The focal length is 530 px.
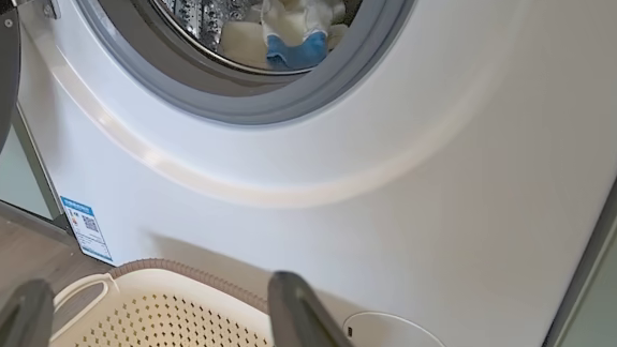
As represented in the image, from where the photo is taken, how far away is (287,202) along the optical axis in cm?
49.1

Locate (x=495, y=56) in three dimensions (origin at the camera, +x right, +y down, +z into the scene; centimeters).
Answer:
(10.6, -6.8, 35.5)

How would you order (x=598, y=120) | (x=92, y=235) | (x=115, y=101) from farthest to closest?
1. (x=92, y=235)
2. (x=115, y=101)
3. (x=598, y=120)

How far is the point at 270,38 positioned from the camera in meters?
0.601

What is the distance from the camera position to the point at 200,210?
55.5 cm

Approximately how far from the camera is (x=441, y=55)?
376 millimetres

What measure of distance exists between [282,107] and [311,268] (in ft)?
0.557

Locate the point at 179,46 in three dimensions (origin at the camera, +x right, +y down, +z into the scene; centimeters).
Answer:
(-13.3, -13.3, 54.3)

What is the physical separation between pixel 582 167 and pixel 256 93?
0.233 m

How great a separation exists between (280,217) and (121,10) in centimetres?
25.6

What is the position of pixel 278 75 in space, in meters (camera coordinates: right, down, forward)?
(-0.028, -0.087, 0.483)

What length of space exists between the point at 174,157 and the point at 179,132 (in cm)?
3.6

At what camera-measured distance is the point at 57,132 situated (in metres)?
0.587

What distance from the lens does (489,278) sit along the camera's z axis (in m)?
0.444

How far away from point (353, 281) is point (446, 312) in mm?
81

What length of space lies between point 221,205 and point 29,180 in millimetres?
356

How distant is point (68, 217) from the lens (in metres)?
0.748

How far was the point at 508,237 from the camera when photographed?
1.364 feet

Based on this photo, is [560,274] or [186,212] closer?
[560,274]

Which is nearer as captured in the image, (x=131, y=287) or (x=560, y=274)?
(x=560, y=274)

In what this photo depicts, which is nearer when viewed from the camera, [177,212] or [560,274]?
[560,274]

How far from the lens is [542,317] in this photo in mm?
445

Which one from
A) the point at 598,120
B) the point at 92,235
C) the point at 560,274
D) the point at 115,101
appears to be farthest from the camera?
the point at 92,235
